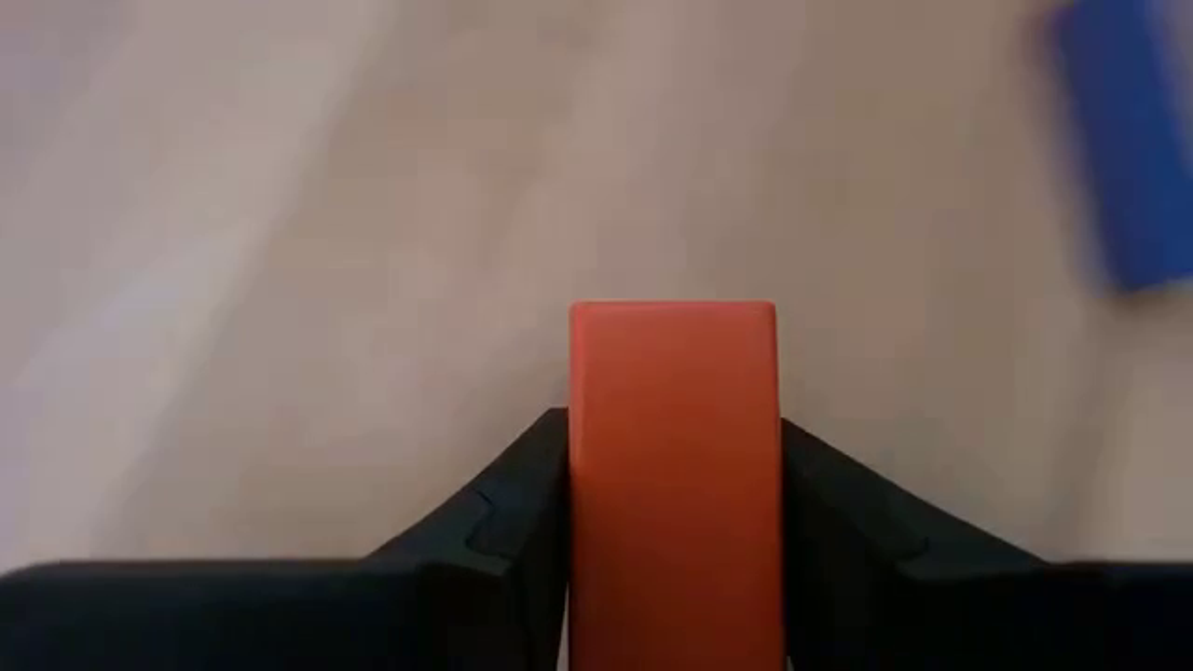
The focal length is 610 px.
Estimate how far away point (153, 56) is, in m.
0.13
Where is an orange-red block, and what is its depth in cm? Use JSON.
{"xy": [673, 465], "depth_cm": 7.9}
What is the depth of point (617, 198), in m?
0.14
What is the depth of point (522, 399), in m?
0.13
